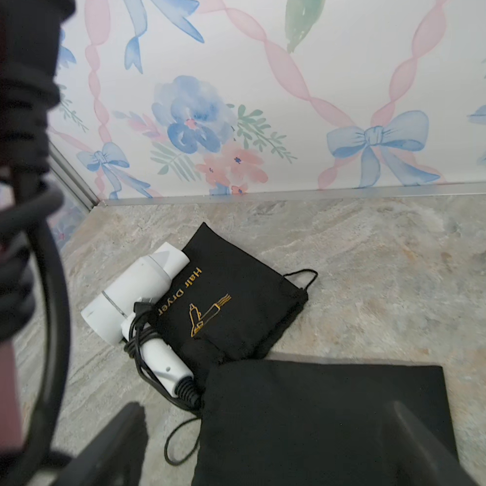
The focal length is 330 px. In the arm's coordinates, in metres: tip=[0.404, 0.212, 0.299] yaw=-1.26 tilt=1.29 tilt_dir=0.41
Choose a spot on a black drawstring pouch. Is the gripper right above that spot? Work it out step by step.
Black drawstring pouch: pixel (230, 306)
Where the gripper would land: below the image
Offset right in the image ≈ -0.148 m
Offset up in the image ≈ 0.244 m
Image right, in the arm's axes = (cos(yaw), sin(yaw)) = (cos(-1.26), sin(-1.26)) = (0.306, -0.952)
Image up, in the arm's axes = (-sin(yaw), cos(yaw)) = (0.952, 0.306)
Move = offset right * image right + offset up * image up = -0.148 * (0.306, -0.952) + 0.244 * (0.952, 0.306) = (0.187, 0.216) m
New position = tip + move = (0.404, 0.212) + (0.187, 0.216) = (0.591, 0.428) m
Length of the move = sqrt(0.187^2 + 0.216^2) = 0.286 m
Lined up (within 0.02 m)? 0.286 >= 0.02, so no
